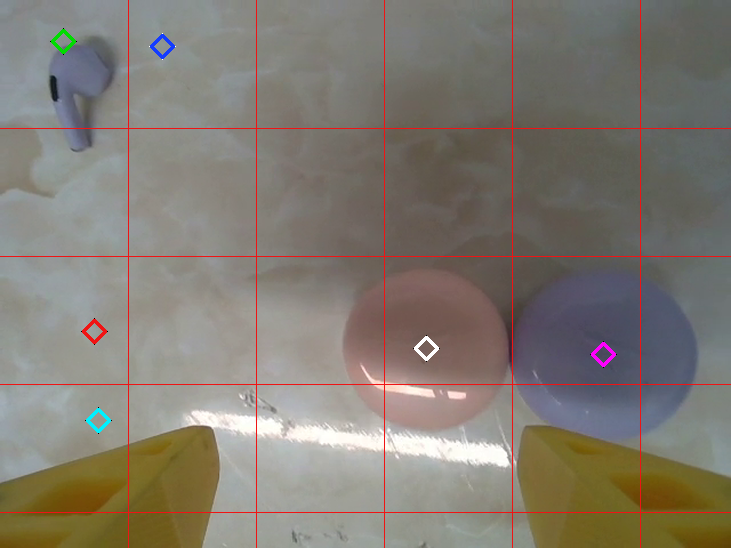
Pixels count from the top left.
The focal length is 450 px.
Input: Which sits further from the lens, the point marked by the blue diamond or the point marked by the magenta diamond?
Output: Of the point marked by the magenta diamond and the point marked by the blue diamond, the one farther from the camera is the point marked by the blue diamond.
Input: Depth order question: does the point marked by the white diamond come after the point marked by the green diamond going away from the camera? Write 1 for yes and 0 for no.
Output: 0
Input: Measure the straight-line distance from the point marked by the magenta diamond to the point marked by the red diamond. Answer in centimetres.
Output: The actual distance between the point marked by the magenta diamond and the point marked by the red diamond is close to 17.2 cm.
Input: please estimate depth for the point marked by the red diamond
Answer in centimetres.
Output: The point marked by the red diamond is at a depth of 16.6 cm.
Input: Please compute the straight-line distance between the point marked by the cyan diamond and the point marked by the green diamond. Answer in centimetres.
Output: A straight line from the point marked by the cyan diamond to the point marked by the green diamond would be 13.7 cm long.
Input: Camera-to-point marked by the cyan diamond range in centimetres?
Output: As far as I can tell, the point marked by the cyan diamond is 17.1 cm from the camera.
